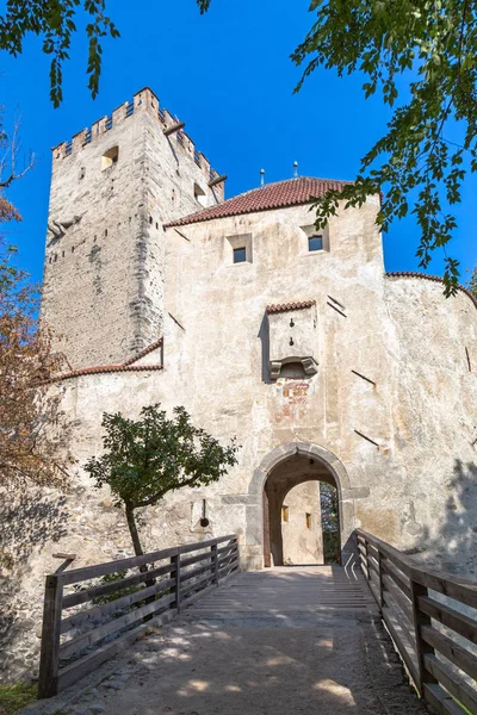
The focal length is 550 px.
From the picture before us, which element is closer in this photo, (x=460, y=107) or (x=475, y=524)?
(x=460, y=107)

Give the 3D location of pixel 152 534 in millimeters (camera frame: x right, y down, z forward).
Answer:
(-1960, 4015, 12406)

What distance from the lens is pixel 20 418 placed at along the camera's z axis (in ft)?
40.0

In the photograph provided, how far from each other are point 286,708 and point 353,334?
32.0 feet

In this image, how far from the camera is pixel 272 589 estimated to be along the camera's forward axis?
328 inches

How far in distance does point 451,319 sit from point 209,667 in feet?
35.6

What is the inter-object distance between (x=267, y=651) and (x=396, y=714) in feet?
5.61

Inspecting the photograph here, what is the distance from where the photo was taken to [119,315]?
20375mm

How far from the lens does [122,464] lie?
9.17 metres

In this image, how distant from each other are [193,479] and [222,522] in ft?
9.36

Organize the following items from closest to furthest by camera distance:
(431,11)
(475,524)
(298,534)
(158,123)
(431,11) → (475,524) → (298,534) → (158,123)

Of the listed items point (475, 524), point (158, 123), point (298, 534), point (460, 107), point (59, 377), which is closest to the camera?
point (460, 107)

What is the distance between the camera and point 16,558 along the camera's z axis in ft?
41.4

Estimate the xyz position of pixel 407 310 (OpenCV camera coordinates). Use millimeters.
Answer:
(3915, -1093, 12695)

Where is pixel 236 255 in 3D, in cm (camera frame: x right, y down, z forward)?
(-5, -270, 1449)

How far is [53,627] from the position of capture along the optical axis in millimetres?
3854

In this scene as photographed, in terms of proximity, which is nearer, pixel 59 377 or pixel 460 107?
pixel 460 107

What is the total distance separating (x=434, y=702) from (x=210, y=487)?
9.34 metres

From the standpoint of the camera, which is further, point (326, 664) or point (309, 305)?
point (309, 305)

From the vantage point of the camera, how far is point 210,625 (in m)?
5.81

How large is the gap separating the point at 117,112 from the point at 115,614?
21.7 m

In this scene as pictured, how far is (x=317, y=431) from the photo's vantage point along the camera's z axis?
1210 centimetres

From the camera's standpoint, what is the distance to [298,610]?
6.43 m
